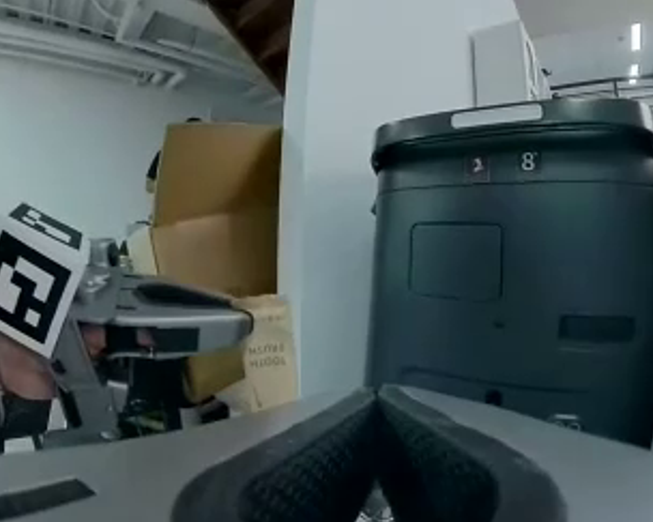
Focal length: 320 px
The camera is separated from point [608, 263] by 35.6 centimeters.
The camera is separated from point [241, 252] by 90.2 centimeters.
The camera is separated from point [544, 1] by 327.2 centimeters.
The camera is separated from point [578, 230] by 37.6 centimeters.
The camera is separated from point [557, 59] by 404.6 centimeters.
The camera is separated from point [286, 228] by 77.6 centimeters.
